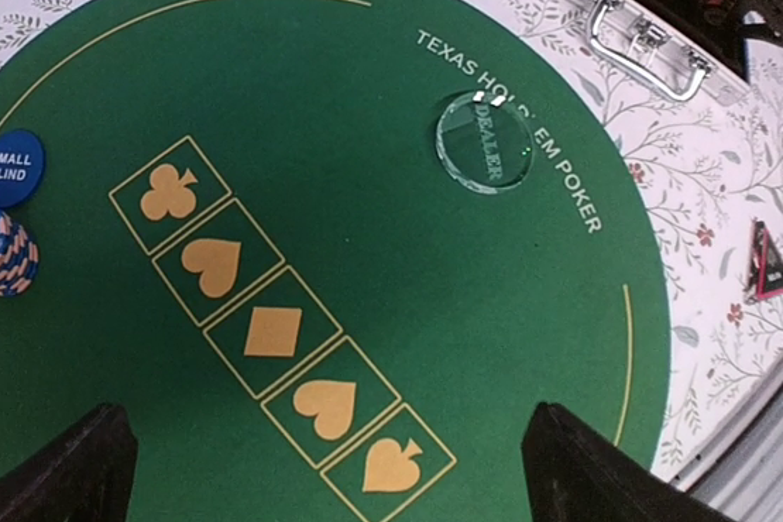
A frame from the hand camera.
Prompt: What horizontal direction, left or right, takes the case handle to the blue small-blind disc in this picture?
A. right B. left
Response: B

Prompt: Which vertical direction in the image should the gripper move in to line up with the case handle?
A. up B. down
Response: A

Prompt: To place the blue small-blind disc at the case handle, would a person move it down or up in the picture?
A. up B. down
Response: A

